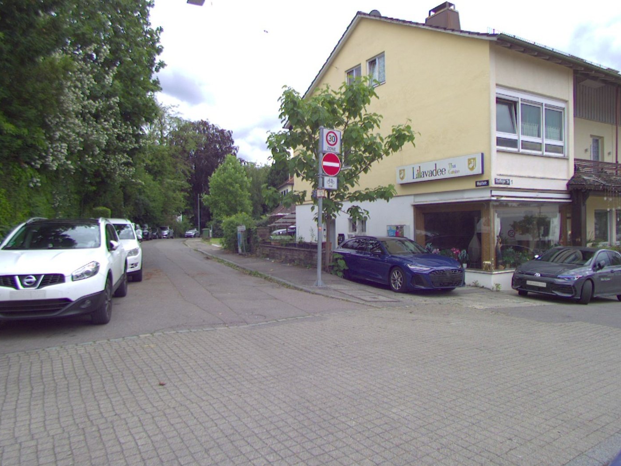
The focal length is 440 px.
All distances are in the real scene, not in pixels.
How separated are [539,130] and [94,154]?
560 inches

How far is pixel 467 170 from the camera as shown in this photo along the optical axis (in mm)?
13582

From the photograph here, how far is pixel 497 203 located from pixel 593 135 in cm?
890

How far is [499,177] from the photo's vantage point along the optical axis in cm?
1311

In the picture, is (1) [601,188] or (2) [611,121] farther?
(2) [611,121]

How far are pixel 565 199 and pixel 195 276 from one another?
12374 mm

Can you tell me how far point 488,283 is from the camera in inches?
526

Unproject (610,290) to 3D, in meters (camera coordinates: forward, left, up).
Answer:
(11.95, -7.85, -1.44)

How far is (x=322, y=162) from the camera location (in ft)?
37.2

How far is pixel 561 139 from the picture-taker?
49.8 ft

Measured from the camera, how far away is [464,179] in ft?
45.6

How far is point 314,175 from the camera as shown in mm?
12377

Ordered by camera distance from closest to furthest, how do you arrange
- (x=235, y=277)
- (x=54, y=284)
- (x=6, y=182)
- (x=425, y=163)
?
(x=54, y=284) → (x=6, y=182) → (x=235, y=277) → (x=425, y=163)

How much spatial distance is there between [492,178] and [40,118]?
12.2 m

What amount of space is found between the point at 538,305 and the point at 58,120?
12127 mm

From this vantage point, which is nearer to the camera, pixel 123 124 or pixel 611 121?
pixel 123 124

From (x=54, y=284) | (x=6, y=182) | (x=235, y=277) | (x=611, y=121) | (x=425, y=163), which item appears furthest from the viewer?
(x=611, y=121)

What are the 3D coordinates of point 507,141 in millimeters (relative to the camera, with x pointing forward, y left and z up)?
(13670, -6005, 2684)

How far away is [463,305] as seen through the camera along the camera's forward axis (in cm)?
972

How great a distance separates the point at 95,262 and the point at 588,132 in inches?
780

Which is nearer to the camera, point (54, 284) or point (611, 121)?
point (54, 284)

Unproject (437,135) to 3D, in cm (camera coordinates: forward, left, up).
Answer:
(1465, -419, 310)

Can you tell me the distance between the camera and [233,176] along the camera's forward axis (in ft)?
146
